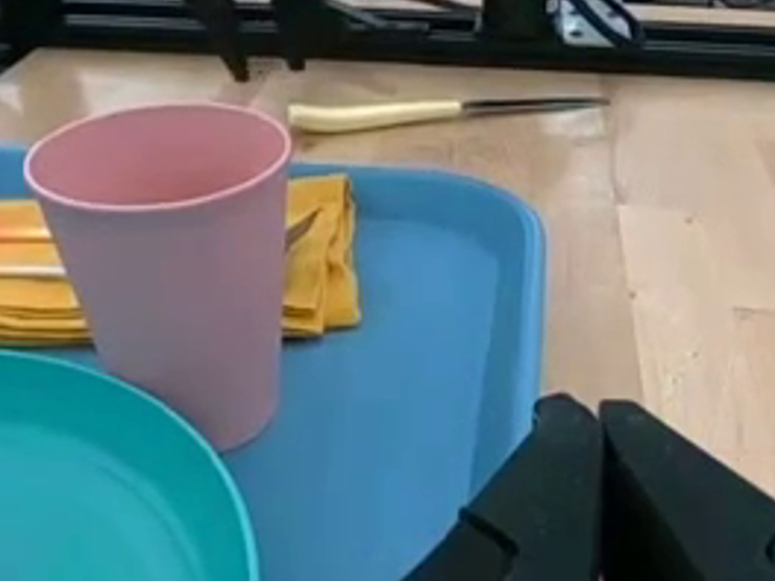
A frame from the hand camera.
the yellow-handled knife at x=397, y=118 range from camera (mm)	619
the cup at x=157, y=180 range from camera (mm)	352
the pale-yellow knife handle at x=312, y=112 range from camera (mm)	607
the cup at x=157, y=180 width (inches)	3
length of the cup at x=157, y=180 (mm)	104
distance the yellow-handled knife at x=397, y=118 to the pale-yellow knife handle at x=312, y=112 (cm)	5
